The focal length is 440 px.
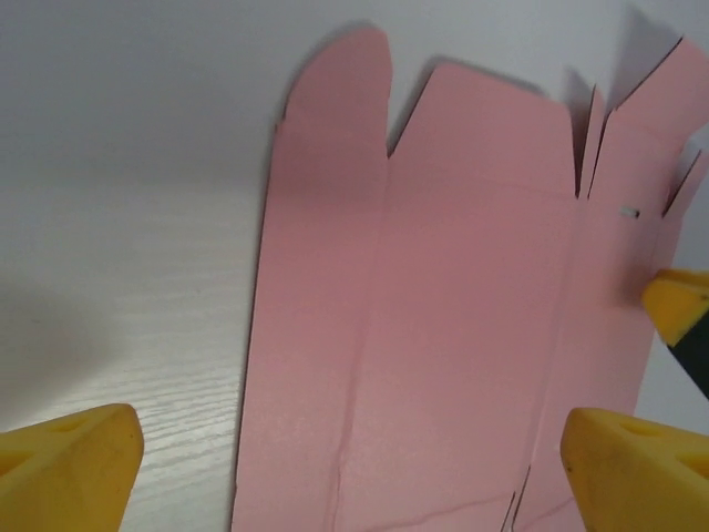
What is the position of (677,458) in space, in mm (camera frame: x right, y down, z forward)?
(53, 31, 70)

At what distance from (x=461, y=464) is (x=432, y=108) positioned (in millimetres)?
170

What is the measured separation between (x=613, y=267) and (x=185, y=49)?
0.879 feet

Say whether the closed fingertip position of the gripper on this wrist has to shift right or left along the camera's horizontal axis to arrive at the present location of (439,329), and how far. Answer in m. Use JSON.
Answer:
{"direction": "right", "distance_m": 0.036}

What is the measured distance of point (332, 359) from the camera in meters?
0.154

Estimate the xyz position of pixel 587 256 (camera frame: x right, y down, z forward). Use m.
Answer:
(0.136, -0.005, 0.248)

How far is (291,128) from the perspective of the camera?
127 millimetres

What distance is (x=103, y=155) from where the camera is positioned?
10.0 cm

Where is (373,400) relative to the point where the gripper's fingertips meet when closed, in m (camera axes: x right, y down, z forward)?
(0.007, 0.018, 0.077)

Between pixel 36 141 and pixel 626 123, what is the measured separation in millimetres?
274

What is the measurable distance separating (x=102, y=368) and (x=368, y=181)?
0.096 meters

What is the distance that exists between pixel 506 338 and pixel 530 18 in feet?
0.474

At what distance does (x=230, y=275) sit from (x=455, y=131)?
0.102 meters

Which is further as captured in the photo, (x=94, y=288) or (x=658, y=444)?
(x=94, y=288)

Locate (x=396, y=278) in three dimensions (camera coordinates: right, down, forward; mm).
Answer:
(17, 5, 164)

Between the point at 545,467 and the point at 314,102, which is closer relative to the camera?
the point at 314,102

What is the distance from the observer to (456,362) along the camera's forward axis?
0.648 ft

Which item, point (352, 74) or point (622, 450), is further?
point (352, 74)

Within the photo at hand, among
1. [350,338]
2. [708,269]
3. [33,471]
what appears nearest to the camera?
[33,471]

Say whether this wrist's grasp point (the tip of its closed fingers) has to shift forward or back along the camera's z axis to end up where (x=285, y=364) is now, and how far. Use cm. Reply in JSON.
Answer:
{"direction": "forward", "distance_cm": 4.9}

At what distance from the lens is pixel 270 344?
137mm

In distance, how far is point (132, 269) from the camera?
109 mm

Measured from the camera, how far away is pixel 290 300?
138mm

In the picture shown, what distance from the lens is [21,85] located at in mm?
89

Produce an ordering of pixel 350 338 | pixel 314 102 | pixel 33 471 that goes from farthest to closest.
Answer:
pixel 350 338, pixel 314 102, pixel 33 471

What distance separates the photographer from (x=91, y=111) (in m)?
0.097

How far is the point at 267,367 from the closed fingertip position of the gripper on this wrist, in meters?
0.053
